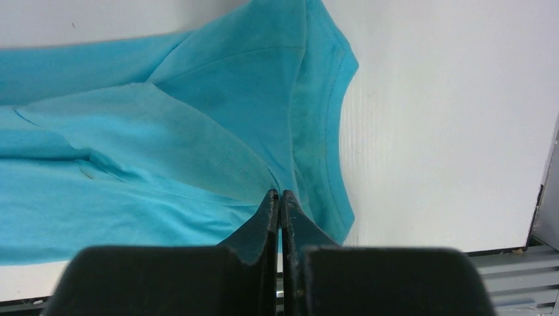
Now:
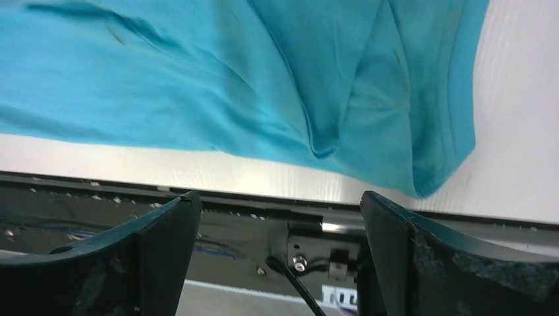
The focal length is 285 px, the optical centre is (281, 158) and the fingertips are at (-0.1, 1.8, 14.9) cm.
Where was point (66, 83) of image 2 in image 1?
[28, 213]
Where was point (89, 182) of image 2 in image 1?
[32, 302]
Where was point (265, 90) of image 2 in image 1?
[210, 201]
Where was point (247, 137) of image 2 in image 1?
[197, 234]
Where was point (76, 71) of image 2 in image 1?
[40, 202]
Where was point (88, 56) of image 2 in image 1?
[56, 190]
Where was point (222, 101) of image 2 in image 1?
[176, 211]
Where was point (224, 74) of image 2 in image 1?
[177, 192]
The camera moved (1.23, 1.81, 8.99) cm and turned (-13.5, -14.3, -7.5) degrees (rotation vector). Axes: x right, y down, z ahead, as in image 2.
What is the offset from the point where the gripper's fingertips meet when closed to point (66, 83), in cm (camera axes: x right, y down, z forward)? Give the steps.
Same point in image 1: (28, 213)
Lens distortion: small
With the camera's turn undone = (28, 213) rotated by (13.5, 14.3, 7.5) degrees = (135, 118)
Disparity in x = 135 - 66 = 69 px
Pixels from centre = 135 - 281 = -146 px
Depth = (focal length * move right - pixels from centre * move ahead) / disparity = (285 * 1.23 - (-146) * 8.99) / 69 = (350.55 - (-1312.54)) / 69 = 1663.09 / 69 = 24.1 cm
Right of the camera = (x - centre x) * depth / focal length = (66 - 281) * 24.1 / 285 = -18.2 cm
Down from the camera = (y - centre y) * depth / focal length = (83 - 158) * 24.1 / 285 = -6.3 cm
From the fingertips = (right, down, depth) - fingertips = (-18.2, -6.3, 24.1) - (-0.1, 1.8, 14.9) = (-18.1, -8.1, 9.2) cm
Between the fingers? no
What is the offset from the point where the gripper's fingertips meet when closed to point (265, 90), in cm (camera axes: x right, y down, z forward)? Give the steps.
Same point in image 1: (210, 201)
Lens distortion: small
With the camera's turn undone = (210, 201) rotated by (13.5, 14.3, 7.5) degrees = (282, 128)
Disparity in y = 128 - 90 = 38 px
Pixels from centre = 128 - 158 = -30 px
Depth = (focal length * move down - pixels from centre * move ahead) / disparity = (285 * 1.81 - (-30) * 8.99) / 38 = (515.85 - (-269.7)) / 38 = 785.55 / 38 = 20.7 cm
Right of the camera = (x - centre x) * depth / focal length = (265 - 281) * 20.7 / 285 = -1.2 cm
Down from the camera = (y - centre y) * depth / focal length = (90 - 158) * 20.7 / 285 = -4.9 cm
From the fingertips = (right, down, depth) - fingertips = (-1.2, -4.9, 20.7) - (-0.1, 1.8, 14.9) = (-1.1, -6.7, 5.8) cm
Between the fingers? no
